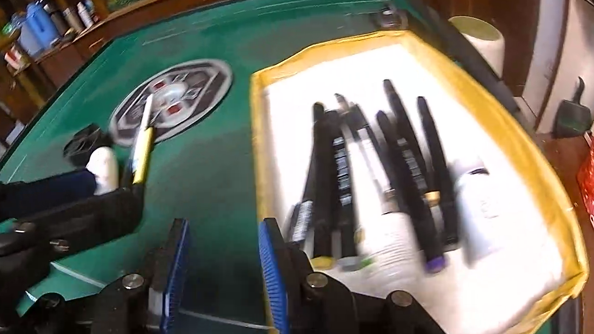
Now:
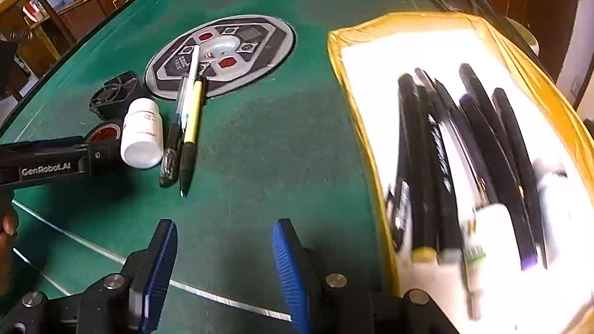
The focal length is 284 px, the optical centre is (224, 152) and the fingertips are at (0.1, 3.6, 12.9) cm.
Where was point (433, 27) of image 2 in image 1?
[356, 50]
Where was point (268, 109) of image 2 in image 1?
[204, 148]
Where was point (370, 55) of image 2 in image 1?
[292, 88]
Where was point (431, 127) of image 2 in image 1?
[335, 149]
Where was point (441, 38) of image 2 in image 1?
[365, 58]
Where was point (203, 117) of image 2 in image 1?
[151, 160]
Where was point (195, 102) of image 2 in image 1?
[144, 147]
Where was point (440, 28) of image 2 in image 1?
[364, 49]
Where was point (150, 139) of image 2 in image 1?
[105, 182]
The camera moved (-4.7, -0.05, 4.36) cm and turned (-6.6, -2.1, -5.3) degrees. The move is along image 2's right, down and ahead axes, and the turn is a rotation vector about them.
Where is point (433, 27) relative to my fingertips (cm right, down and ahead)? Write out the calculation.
Same point in image 1: (356, 50)
Lens distortion: too large to triangulate
Depth by eye ~ 19.8 cm
Right of the camera ~ 20.1 cm
Down from the camera ~ -12.0 cm
Offset = (right, down, depth) - fingertips = (20.1, -12.0, 19.8) - (0.1, 3.6, 12.9) = (20.0, -15.6, 6.9) cm
Would closing now pinch that exact spot? no
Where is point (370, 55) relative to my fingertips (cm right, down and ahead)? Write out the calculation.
Same point in image 1: (292, 88)
Lens distortion: too large to triangulate
Depth by eye ~ 22.6 cm
Right of the camera ~ 13.4 cm
Down from the camera ~ -8.9 cm
Offset = (right, down, depth) - fingertips = (13.4, -8.9, 22.6) - (0.1, 3.6, 12.9) = (13.3, -12.5, 9.7) cm
Would closing now pinch that exact spot? no
